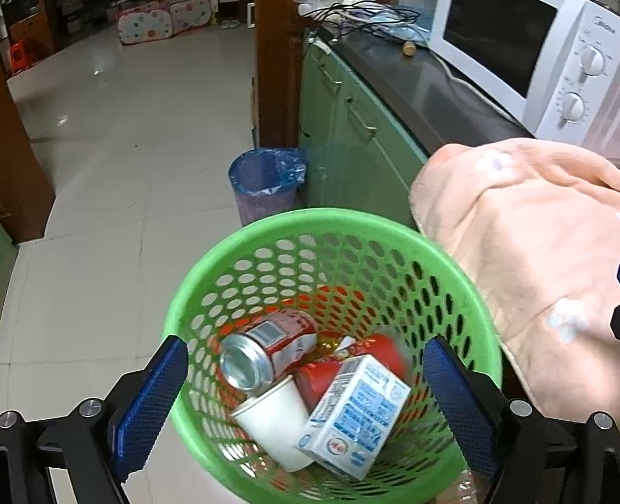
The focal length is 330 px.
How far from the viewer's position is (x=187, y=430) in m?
0.18

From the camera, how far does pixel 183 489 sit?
68.1 centimetres

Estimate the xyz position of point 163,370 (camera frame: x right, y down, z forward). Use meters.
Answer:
(-0.045, 0.036, 0.089)

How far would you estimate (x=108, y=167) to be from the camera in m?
1.44

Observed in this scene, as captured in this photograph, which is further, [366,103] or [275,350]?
[366,103]

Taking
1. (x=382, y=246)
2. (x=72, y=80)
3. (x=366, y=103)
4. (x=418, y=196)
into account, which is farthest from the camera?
(x=72, y=80)

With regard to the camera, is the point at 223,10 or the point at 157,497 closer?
the point at 157,497

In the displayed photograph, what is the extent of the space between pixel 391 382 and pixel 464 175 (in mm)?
226

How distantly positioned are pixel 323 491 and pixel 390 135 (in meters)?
0.47

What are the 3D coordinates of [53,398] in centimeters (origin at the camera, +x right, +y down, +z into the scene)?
(-85.4, 49.0, 76.1)

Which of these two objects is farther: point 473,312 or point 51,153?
point 51,153

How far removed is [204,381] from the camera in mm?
266

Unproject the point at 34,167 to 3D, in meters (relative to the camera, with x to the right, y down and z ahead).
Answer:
(-1.255, -0.386, 1.067)

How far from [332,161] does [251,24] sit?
346.0 cm

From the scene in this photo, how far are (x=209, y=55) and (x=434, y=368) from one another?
121.98 inches

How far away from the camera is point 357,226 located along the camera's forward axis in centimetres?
31.2

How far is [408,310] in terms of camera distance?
13.46 inches

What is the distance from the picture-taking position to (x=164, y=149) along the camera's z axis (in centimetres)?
153.7

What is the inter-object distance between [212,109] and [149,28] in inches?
86.62

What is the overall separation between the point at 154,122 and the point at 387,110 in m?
1.70

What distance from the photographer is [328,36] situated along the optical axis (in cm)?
64.0

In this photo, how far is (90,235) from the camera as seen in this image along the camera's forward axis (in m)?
1.17

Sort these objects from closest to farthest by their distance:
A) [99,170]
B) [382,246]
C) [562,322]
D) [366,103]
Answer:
[562,322] → [382,246] → [366,103] → [99,170]
